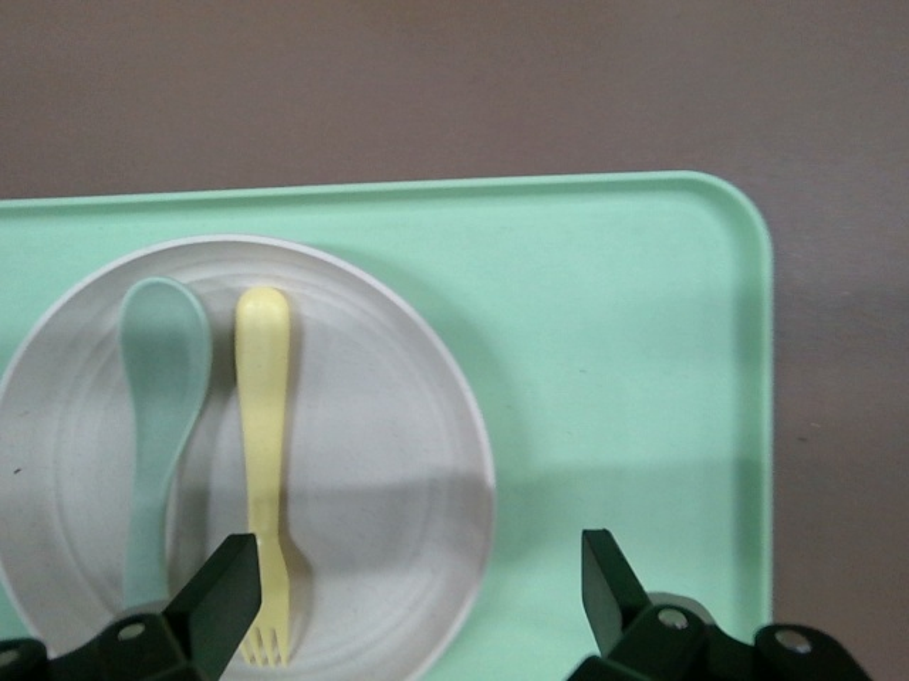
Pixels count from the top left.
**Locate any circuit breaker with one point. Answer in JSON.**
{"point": null}

**How do I reposition the tool tip sideways and up or down so it's aimed at the fork at [267, 454]? Answer in centimetres. A rough figure will do. Answer in JSON. Positive means right and up.**
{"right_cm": -6, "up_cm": 1}

**Find a spoon and give the pixel. Answer in JSON.**
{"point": [154, 426]}

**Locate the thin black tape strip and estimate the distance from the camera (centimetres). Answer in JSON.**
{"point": null, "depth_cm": null}

